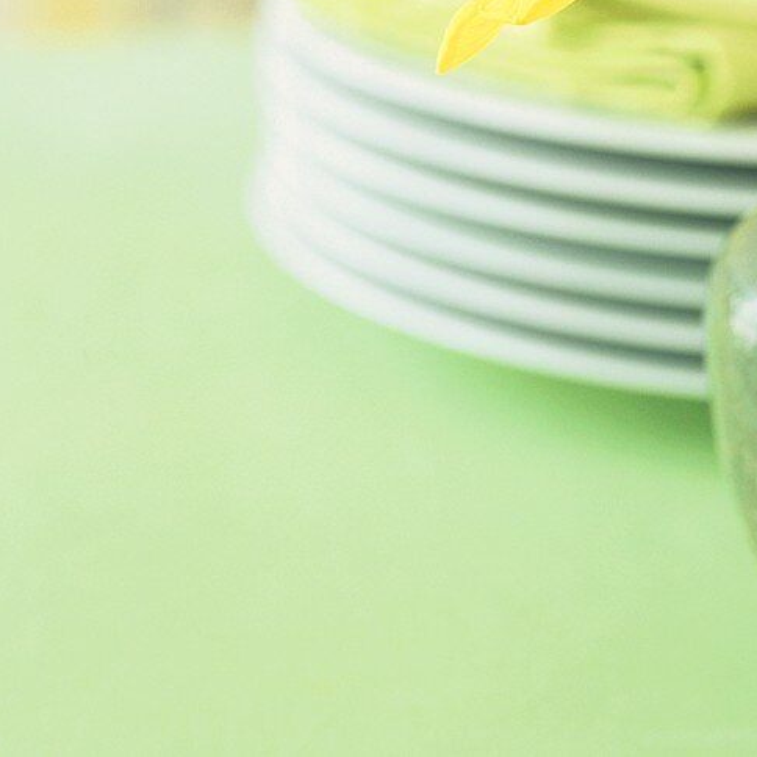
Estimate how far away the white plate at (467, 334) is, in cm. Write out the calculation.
Opposite edges: (252, 213), (697, 400)
True size ≈ 14.0 cm
Apparent size = sqrt((697 - 252)^2 + (400 - 213)^2) = 483 px
Focal length ≈ 4790 px
Distance = focal length * true size / apparent size = 4790 * 14.0 / 483 = 138.8 cm
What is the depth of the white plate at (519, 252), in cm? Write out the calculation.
Opposite edges: (304, 191), (702, 303)
True size ≈ 12.0 cm
Apparent size = sqrt((702 - 304)^2 + (303 - 191)^2) = 413 px
Distance = focal length * true size / apparent size = 4790 * 12.0 / 413 = 139.2 cm
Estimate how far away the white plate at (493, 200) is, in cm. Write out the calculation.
Opposite edges: (282, 140), (712, 259)
True size ≈ 12.9 cm
Apparent size = sqrt((712 - 282)^2 + (259 - 140)^2) = 446 px
Distance = focal length * true size / apparent size = 4790 * 12.9 / 446 = 138.5 cm
